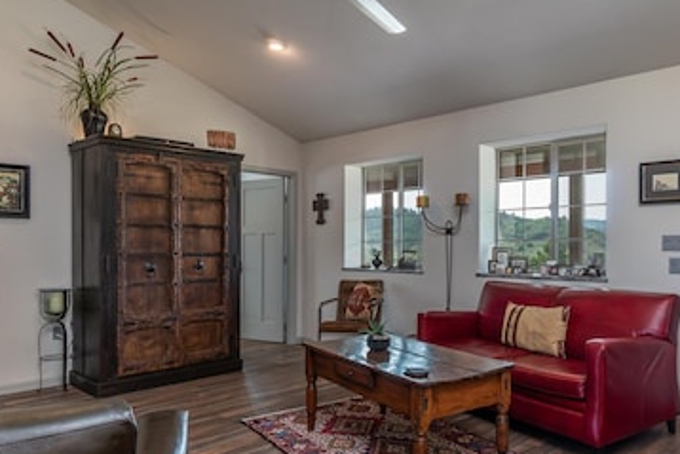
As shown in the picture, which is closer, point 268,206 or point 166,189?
point 166,189

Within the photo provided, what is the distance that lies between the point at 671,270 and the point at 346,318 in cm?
310

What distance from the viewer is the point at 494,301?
4074 mm

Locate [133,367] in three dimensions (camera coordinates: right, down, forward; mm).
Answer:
(-1628, 1150, 4573)

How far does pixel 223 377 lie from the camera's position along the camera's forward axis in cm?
495

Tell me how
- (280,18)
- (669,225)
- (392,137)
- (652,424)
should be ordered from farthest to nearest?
(392,137) > (280,18) > (669,225) > (652,424)

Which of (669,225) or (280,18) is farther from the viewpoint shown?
(280,18)

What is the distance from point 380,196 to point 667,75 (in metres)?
3.10

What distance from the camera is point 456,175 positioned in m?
4.92

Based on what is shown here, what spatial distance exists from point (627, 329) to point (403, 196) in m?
2.88

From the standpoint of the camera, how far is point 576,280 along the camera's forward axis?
4.01 meters

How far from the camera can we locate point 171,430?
135 cm

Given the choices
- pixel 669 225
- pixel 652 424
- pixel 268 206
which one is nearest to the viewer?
pixel 652 424

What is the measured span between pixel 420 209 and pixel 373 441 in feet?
8.62

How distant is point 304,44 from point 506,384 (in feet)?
10.5

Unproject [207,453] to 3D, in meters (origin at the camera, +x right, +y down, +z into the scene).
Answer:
(-0.72, 1.29, 3.12)

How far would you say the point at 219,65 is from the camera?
527 cm

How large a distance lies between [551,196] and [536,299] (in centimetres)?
105

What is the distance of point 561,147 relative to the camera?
4.32 m

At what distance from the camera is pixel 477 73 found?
4250mm

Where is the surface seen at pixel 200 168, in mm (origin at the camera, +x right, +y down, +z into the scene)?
(-1198, -512, 5010)

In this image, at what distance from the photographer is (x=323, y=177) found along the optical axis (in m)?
6.33

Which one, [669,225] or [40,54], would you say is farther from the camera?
[40,54]
